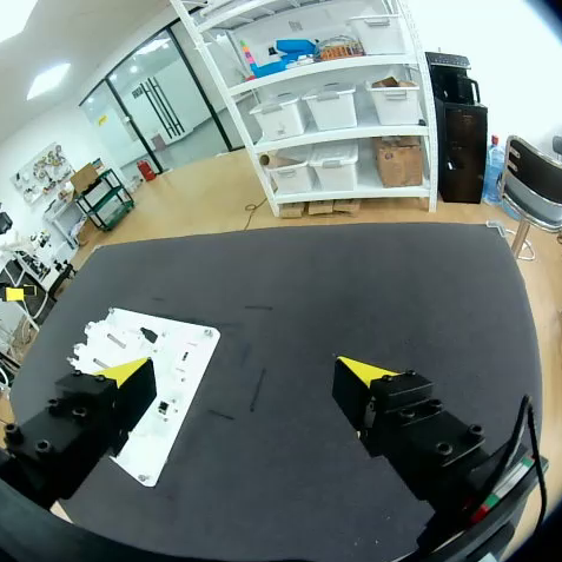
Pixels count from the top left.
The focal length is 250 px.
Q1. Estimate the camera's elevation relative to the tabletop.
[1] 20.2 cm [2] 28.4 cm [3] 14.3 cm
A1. 2

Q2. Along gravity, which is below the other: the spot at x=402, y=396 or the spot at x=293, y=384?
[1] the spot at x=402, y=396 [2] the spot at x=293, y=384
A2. 2

